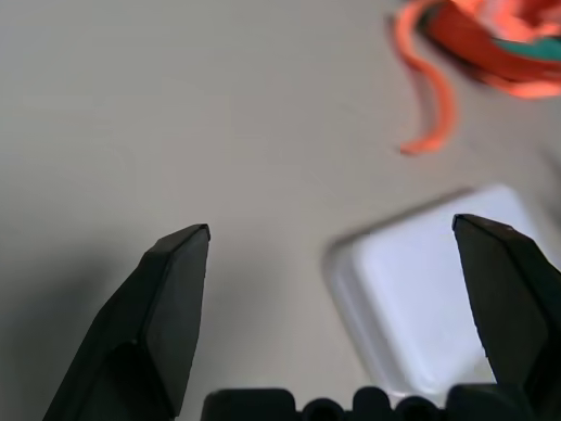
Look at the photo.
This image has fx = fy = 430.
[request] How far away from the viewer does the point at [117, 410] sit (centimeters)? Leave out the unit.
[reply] 7.4
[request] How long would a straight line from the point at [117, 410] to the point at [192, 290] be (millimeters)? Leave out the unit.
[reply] 36
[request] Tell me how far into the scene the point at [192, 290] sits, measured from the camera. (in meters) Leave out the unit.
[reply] 0.106
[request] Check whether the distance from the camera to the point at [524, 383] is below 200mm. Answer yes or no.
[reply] Yes
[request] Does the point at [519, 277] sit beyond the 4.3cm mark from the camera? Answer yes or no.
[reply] Yes
